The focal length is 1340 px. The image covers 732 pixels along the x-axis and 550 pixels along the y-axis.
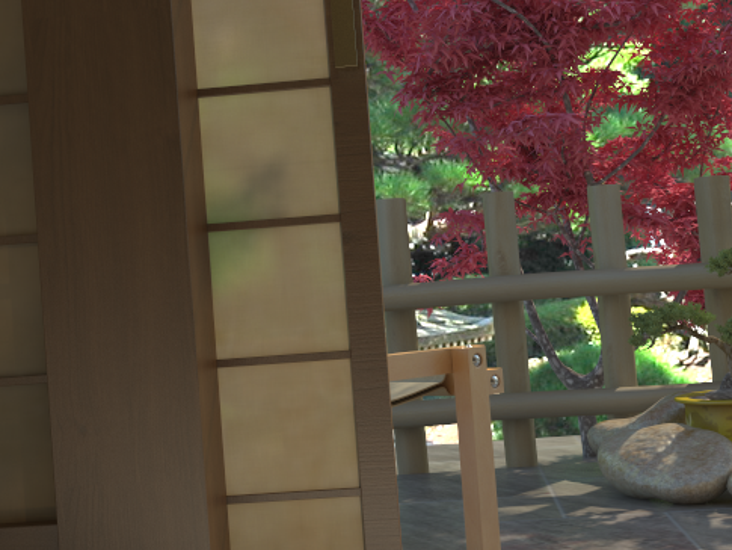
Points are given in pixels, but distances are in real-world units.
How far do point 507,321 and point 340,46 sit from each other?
8.91 feet

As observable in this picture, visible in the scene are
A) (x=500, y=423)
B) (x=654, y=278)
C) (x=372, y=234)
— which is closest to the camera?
(x=372, y=234)

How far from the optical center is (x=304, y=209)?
8.06 ft

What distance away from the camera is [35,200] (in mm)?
2277

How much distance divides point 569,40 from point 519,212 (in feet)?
2.93

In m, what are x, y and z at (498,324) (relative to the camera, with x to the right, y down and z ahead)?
(0.49, 0.18, 5.00)

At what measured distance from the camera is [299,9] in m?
2.46

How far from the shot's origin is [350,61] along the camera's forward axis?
239 centimetres

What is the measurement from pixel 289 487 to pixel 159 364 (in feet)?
1.21

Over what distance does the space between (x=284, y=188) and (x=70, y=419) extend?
0.57 meters

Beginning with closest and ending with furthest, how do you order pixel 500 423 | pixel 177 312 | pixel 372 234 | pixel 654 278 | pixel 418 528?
pixel 177 312
pixel 372 234
pixel 418 528
pixel 654 278
pixel 500 423

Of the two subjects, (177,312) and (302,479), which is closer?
(177,312)

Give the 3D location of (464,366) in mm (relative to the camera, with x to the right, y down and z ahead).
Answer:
(234, 218, 3207)

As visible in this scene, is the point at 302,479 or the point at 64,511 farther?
the point at 302,479

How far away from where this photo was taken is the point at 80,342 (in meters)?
2.27

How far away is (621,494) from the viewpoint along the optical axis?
4.19 meters

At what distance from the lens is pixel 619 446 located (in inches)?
165

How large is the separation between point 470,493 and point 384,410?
857 millimetres

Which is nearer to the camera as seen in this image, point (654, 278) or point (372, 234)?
point (372, 234)

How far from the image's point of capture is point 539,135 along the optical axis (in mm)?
4979

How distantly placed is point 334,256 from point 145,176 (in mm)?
389

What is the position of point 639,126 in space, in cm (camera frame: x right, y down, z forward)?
(115, -63, 565)

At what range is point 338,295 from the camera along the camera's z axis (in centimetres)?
245
